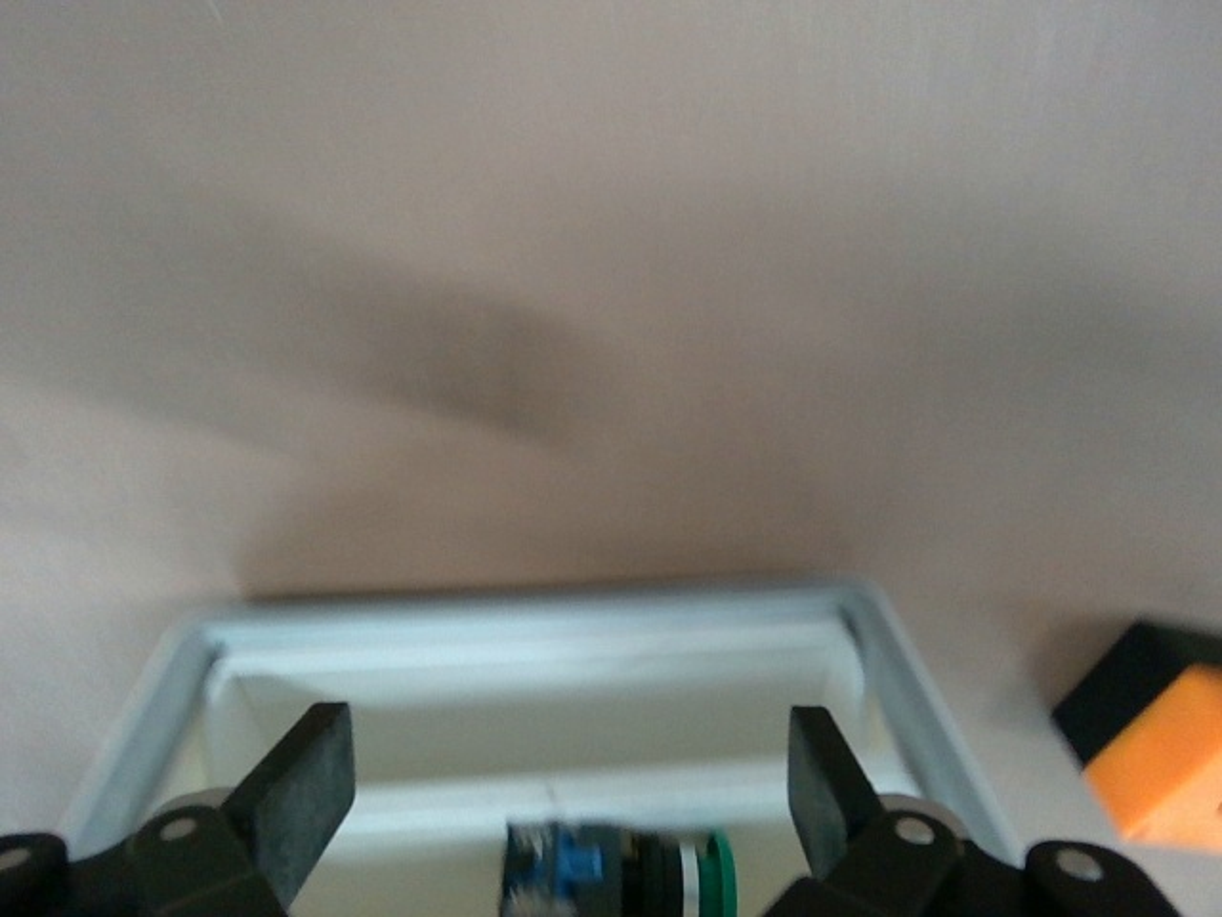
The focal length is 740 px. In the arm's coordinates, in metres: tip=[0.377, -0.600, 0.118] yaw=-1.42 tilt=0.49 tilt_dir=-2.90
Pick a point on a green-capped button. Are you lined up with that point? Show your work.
Green-capped button: at (631, 870)
Spot straight below the gripper: (569, 449)
Offset right in the picture ≈ 0.015 m
Offset up in the picture ≈ -0.107 m
Picture right, in the arm's axes = (cos(yaw), sin(yaw)) = (cos(-1.42), sin(-1.42)) = (0.150, -0.989)
Picture up, in the arm's axes = (-sin(yaw), cos(yaw)) = (0.989, 0.150)
Move = offset right × picture right + offset up × picture up = 0.015 × (0.150, -0.989) + (-0.107) × (0.989, 0.150) = (-0.104, -0.031) m
Goal = tip + move = (0.377, -0.600) + (-0.104, -0.031) = (0.273, -0.631) m
Distance to move = √((-0.104)² + (-0.031)²) = 0.109 m
Lined up (within 0.02 m)? 0.109 ≥ 0.02, so no
